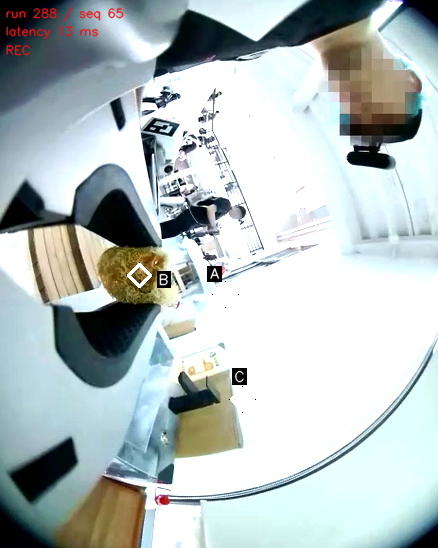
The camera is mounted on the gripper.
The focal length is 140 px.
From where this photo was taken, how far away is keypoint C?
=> Approximately 1.4 feet.
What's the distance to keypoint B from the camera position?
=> Approximately 0.3 feet.
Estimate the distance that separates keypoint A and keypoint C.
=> Approximately 5.3 feet.
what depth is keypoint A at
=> Approximately 6.7 feet.
